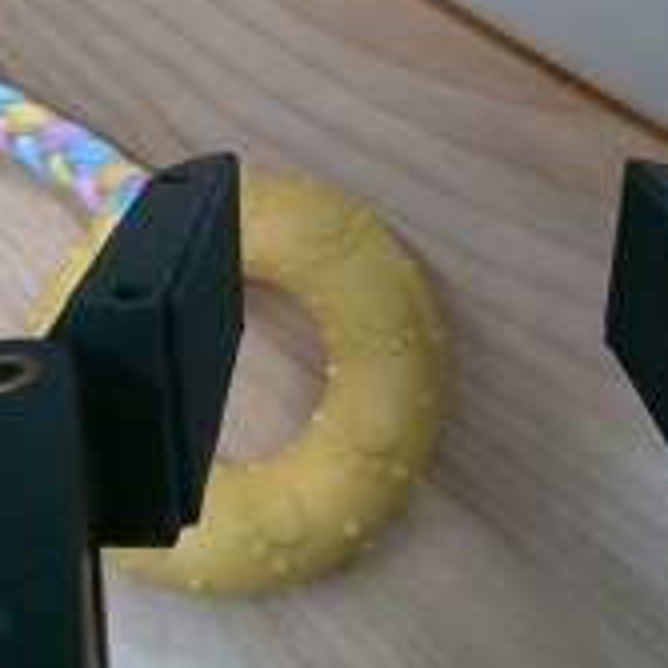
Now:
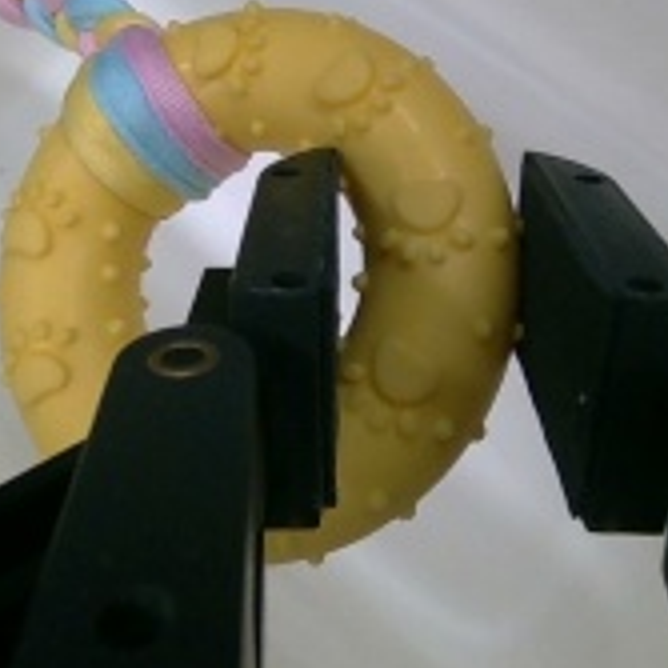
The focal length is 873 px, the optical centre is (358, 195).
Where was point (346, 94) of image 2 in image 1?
moved
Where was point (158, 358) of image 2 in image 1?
on the gripper
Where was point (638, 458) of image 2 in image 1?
on the gripper
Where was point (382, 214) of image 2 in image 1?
moved
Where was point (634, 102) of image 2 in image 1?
out of view
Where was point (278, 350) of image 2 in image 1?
on the gripper
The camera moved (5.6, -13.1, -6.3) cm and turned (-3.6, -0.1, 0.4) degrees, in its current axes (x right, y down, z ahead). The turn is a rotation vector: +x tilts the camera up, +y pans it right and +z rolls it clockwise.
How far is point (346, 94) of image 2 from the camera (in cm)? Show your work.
Same point in image 1: it moved, so can't triangulate
Estimated depth ≈ 10.2 cm
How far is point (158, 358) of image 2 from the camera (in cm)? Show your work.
Same point in image 1: it moves with the camera, so can't triangulate
Estimated depth ≈ 7.3 cm
